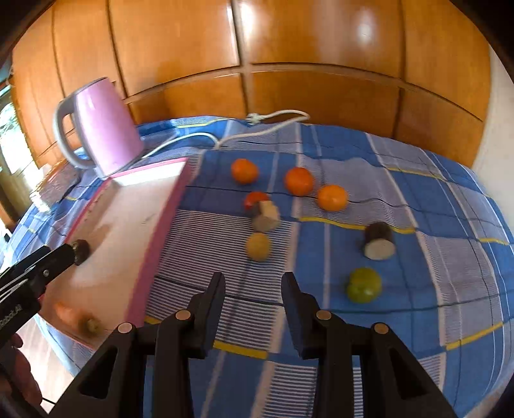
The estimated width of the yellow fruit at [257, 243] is 24 mm.
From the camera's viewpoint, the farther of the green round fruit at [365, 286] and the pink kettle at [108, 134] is the pink kettle.
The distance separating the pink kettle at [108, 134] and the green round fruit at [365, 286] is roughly 506 mm.
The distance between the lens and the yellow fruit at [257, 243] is 190 mm.
